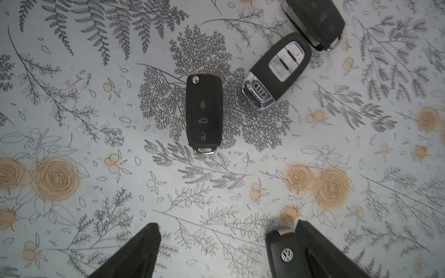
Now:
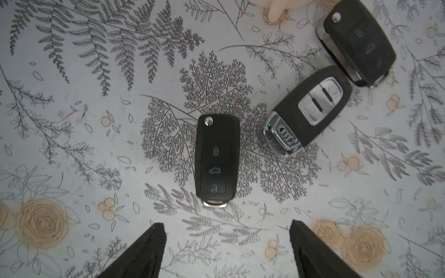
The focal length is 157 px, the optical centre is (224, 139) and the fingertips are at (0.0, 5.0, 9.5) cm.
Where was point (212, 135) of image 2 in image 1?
[199, 91]
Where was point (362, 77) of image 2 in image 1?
[319, 41]
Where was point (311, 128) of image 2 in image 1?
[280, 84]
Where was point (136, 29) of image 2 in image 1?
[130, 7]
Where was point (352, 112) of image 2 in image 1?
[315, 73]
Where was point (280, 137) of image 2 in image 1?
[255, 92]
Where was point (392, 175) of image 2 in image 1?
[351, 124]
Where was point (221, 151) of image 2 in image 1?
[207, 104]
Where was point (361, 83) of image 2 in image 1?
[320, 47]
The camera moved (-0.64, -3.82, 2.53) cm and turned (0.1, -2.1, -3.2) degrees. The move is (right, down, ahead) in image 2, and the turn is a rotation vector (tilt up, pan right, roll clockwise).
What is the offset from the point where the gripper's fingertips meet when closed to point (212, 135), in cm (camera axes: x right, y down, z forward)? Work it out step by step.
In image 1: (199, 91)
Lens distortion: small, but non-square pixels can throw off triangulation
Depth by eye: about 11.6 cm
Right of the camera = (x - centre x) * depth / focal length = (212 - 224) * 11.6 / 157 = -0.9 cm
Down from the camera = (y - centre y) * depth / focal length = (135 - 139) * 11.6 / 157 = -0.3 cm
Offset = (right, down, depth) - fingertips = (-0.9, -0.3, 11.6) - (0.0, 5.0, 9.5) = (-0.9, -5.3, 2.1) cm
Between the fingers? no
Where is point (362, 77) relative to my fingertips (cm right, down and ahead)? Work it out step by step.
In image 1: (319, 41)
Lens distortion: small, but non-square pixels can throw off triangulation
Depth by eye: about 12.7 cm
Right of the camera: about 11.2 cm
Down from the camera: about -4.8 cm
Offset = (right, down, depth) - fingertips = (11.2, -4.8, 12.7) - (0.0, 5.0, 9.5) = (11.2, -9.8, 3.2) cm
Between the fingers? no
